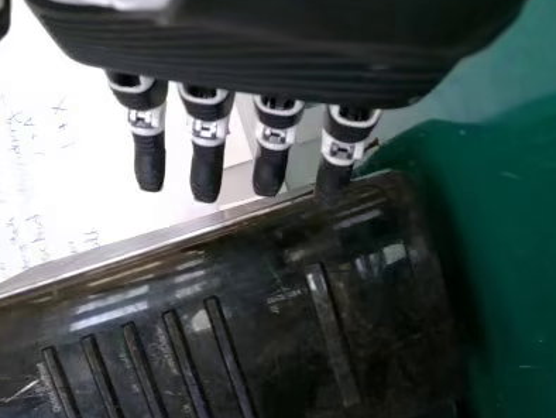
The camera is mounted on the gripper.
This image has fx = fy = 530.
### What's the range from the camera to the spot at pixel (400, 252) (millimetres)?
227

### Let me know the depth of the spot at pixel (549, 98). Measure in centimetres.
14.0

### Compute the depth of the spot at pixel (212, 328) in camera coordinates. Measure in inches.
8.7

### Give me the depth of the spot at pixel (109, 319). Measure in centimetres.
21.9

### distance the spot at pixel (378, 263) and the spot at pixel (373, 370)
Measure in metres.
0.048

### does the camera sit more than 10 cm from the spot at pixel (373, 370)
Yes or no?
yes

